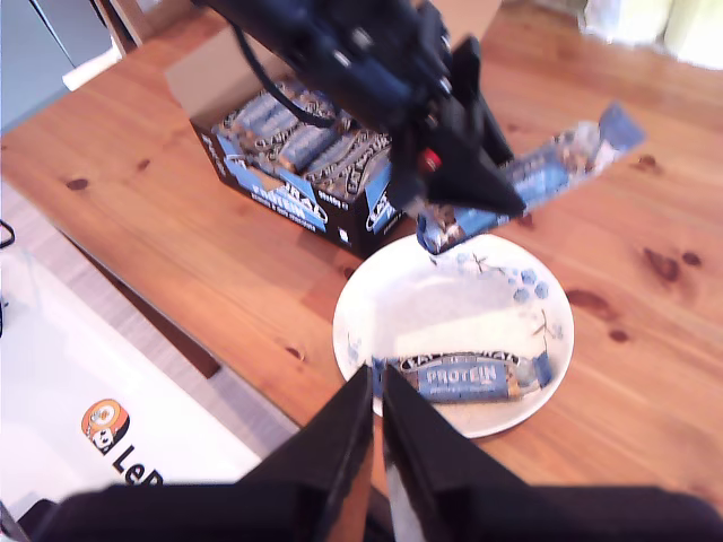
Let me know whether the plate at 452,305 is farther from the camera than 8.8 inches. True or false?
true
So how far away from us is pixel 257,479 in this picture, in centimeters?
7.8 centimeters
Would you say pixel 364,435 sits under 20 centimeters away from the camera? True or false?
true
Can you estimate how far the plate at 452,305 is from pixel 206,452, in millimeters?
240 millimeters
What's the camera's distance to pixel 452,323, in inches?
17.9 inches
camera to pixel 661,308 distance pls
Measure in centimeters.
44.2 centimeters
